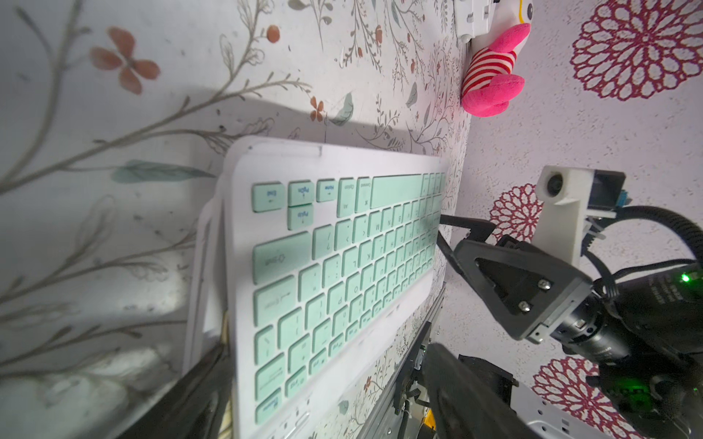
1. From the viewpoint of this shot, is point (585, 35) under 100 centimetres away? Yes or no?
yes
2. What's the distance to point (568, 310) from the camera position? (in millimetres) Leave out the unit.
183
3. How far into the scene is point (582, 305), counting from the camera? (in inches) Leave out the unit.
7.9
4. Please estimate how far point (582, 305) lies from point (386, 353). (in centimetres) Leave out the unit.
20.4
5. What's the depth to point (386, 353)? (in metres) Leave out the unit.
0.315
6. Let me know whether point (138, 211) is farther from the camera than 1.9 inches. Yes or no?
yes
